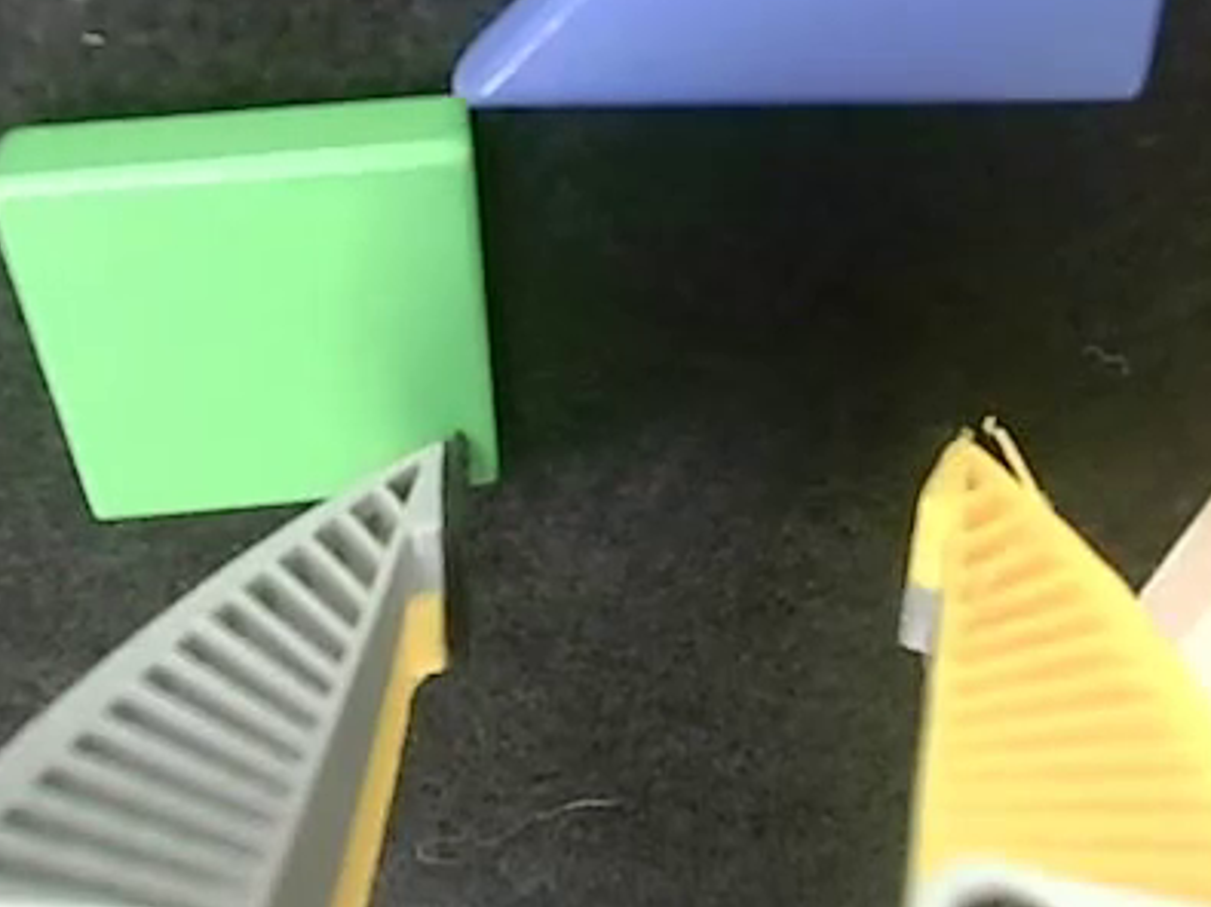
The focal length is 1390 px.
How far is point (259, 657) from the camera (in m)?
0.094
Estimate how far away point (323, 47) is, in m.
0.104
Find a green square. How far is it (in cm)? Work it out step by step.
Position in the image: (246, 286)
Endpoints: (30, 326), (482, 290)
Span in pixels = sqrt((482 - 30)**2 + (326 - 290)**2) = 453 px
Physical span ~ 3.5 cm
Depth = focal length * physical span / span in pixels = 1390 * 3.5 / 453 = 10.7 cm
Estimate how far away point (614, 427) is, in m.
0.124
